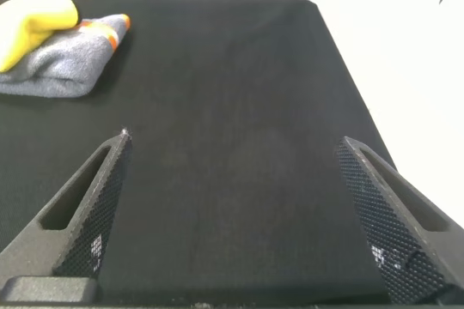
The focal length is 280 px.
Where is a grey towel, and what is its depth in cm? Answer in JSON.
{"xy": [58, 72], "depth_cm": 37.8}
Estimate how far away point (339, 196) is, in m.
0.322
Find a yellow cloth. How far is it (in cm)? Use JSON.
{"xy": [1, 30], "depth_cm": 36.3}
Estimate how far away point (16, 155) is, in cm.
34.5
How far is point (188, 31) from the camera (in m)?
0.535
